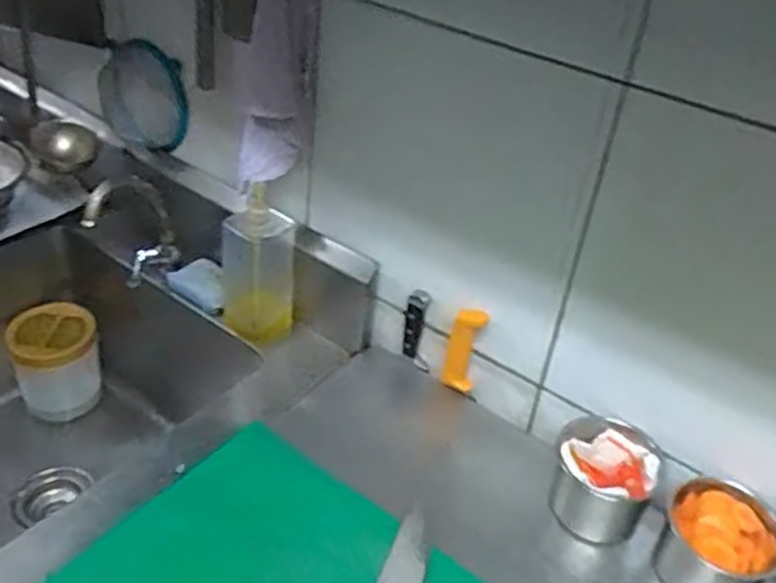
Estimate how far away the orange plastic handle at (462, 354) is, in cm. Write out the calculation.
Endpoints: (473, 308), (454, 390)
Physical span ≈ 12.0 cm
Span in pixels = √((473 - 454)² + (390 - 308)²) = 84 px
Focal length ≈ 750 px
Distance from the camera = focal length × physical span / span in pixels = 750 × 12.0 / 84 = 107.1 cm
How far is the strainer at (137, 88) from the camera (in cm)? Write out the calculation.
Endpoints: (143, 39), (143, 149)
Physical span ≈ 19.5 cm
Span in pixels = 149 - 39 = 110 px
Distance from the camera = focal length × physical span / span in pixels = 750 × 19.5 / 110 = 133.0 cm
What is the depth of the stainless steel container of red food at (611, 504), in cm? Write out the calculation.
Endpoints: (606, 416), (606, 546)
Physical span ≈ 16.1 cm
Span in pixels = 546 - 416 = 130 px
Distance from the camera = focal length × physical span / span in pixels = 750 × 16.1 / 130 = 92.9 cm
